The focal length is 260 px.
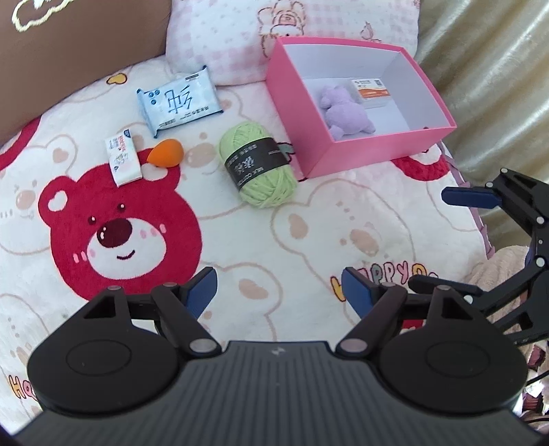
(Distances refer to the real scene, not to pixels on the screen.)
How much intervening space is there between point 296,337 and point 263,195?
7.34 inches

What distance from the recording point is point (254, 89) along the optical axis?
0.405 meters

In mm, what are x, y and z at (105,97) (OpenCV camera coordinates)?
(-291, -194, 331)

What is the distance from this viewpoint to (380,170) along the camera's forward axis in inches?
16.40

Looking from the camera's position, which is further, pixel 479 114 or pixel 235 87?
pixel 479 114

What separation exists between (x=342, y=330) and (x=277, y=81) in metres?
0.382

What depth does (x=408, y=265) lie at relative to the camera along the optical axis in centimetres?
37.4

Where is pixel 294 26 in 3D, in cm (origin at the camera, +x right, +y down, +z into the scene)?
(3.1, -32.3, 36.1)

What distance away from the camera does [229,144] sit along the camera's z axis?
1.014 ft

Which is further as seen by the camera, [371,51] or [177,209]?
[371,51]

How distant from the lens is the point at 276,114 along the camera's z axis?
402 mm

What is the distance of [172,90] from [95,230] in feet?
0.752

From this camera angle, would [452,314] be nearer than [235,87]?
Yes

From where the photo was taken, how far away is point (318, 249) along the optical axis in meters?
0.348

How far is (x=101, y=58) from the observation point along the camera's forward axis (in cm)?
29.5

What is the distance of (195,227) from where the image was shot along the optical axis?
1.066ft

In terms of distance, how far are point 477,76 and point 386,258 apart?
651mm

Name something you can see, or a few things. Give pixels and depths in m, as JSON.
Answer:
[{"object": "bedspread", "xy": [309, 247], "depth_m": 0.347}, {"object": "pink box", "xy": [347, 156], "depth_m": 0.334}, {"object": "light-blue tissue pack", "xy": [178, 101], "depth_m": 0.341}, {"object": "purple plush", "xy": [345, 115], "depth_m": 0.387}, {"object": "green yarn ball", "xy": [259, 165], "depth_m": 0.301}, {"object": "small orange-and-white card box", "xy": [371, 93], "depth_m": 0.426}]
